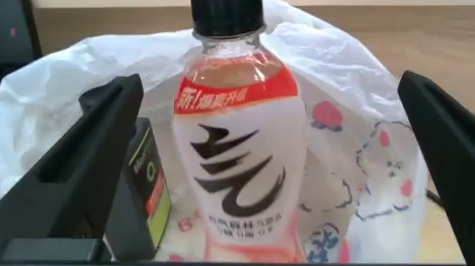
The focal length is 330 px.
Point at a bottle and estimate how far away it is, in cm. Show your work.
Pixel: (237, 102)
Edge pixels: (172, 122), (305, 122)
Apparent span = 305 - 172 = 133 px
Actual span: about 5.5 cm
Depth = focal length * actual span / apparent span = 330 * 5.5 / 133 = 13.6 cm
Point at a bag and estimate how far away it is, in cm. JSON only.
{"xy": [373, 169], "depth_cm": 22.3}
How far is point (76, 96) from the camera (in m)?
0.280
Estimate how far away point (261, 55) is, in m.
0.133
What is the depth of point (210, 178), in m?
0.138
